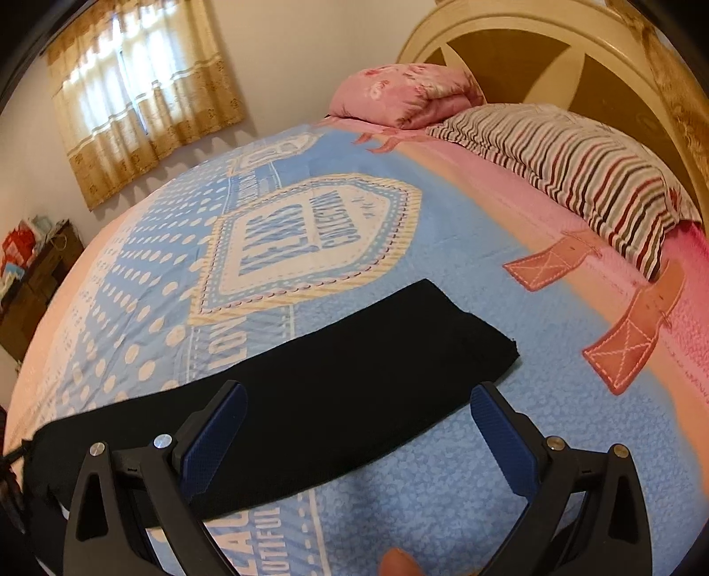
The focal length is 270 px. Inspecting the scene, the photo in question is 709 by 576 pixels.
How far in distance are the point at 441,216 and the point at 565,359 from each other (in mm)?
233

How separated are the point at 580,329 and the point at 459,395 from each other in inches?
4.73

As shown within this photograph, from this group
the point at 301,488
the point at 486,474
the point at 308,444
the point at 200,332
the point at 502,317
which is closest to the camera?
the point at 486,474

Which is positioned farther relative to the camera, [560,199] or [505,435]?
[560,199]

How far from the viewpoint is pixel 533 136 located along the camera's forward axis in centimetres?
34.1

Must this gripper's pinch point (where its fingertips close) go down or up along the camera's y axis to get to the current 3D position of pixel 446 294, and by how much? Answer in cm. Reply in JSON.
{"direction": "up", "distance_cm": 4.7}

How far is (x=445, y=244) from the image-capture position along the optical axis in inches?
11.23

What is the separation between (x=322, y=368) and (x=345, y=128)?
0.812 metres

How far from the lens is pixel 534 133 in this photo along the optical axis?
1.116 feet

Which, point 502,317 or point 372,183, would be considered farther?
point 372,183

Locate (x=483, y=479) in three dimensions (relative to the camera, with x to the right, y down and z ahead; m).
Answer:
(0.073, 0.100, 0.121)

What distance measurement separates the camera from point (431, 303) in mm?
226

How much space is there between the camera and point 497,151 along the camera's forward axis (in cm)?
42.7

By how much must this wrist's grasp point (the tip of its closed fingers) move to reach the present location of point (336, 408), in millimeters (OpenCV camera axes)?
(-15, 36, 52)

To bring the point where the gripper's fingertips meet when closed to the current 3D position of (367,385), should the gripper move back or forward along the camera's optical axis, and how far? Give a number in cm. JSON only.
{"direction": "forward", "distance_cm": 5.9}

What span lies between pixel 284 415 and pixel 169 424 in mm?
128

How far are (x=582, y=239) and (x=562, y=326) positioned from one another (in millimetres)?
164

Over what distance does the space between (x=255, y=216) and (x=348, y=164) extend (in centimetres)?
22.3

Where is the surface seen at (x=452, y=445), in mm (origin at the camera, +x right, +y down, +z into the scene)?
(59, 85, 144)

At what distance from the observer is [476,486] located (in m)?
0.120

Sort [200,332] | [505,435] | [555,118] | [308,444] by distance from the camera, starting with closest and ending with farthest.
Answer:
[505,435] → [308,444] → [200,332] → [555,118]

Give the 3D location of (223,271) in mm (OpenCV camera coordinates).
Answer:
(-183, -47, 340)

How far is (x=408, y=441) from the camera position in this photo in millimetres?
154

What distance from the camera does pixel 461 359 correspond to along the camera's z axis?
0.175 m

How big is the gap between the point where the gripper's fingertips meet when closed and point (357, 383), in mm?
65

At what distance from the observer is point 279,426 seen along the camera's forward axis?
181 mm

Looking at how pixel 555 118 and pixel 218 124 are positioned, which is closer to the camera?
pixel 555 118
